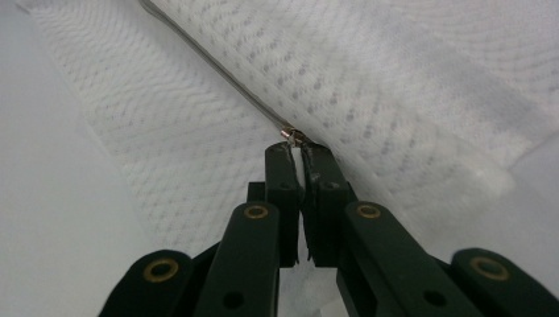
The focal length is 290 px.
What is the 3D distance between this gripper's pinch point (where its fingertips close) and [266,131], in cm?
2.6

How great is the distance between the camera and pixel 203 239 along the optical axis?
0.110 meters

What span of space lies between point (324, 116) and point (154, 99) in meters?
0.098

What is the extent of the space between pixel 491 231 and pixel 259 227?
0.298ft

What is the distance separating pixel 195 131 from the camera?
0.440 feet

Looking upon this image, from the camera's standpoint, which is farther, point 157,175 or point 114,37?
point 114,37

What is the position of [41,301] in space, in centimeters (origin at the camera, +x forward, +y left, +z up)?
(13.5, 11.3, -6.8)

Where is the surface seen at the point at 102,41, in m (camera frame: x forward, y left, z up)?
(0.177, 0.110, 0.073)

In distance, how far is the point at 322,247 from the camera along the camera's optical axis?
0.257ft

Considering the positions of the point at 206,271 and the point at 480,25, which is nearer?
the point at 206,271

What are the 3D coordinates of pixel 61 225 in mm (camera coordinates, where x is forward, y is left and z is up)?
(145, 111, -34)

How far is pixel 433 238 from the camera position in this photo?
3.57 inches

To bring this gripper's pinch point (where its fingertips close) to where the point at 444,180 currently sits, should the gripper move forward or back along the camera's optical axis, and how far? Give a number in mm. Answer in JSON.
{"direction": "back", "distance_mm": 22}

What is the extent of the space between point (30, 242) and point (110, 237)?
47mm

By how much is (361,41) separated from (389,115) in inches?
2.13

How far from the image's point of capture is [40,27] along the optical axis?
0.191m

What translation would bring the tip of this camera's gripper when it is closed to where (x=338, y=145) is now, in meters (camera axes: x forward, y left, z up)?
(-0.012, -0.012, 0.011)

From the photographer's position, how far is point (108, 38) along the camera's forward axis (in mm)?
177

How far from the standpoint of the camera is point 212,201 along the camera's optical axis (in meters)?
0.119

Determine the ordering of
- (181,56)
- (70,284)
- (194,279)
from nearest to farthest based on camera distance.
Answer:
(194,279), (70,284), (181,56)

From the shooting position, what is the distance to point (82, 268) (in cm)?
13.5

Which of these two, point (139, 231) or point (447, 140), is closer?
point (447, 140)

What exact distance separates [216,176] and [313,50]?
0.229ft

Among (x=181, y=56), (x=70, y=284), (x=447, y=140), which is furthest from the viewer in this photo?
(x=181, y=56)

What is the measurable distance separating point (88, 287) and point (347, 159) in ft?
0.430

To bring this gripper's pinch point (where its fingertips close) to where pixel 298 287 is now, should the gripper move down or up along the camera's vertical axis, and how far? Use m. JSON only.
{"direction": "down", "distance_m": 0.036}

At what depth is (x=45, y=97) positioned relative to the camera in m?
0.174
